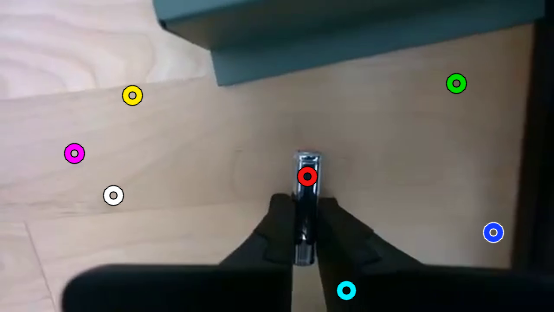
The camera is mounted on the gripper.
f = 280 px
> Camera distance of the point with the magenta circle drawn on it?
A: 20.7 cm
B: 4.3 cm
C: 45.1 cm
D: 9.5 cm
D
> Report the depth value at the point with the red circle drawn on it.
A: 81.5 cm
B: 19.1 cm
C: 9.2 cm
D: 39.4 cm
C
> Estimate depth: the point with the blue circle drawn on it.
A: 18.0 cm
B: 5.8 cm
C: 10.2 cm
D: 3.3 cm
C
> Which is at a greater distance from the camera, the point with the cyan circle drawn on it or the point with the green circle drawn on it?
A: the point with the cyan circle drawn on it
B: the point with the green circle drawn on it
B
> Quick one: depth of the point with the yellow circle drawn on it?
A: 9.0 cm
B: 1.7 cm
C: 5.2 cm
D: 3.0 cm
A
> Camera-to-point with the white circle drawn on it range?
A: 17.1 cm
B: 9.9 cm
B
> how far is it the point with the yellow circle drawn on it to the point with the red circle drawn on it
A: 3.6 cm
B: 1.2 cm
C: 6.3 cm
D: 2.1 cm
C
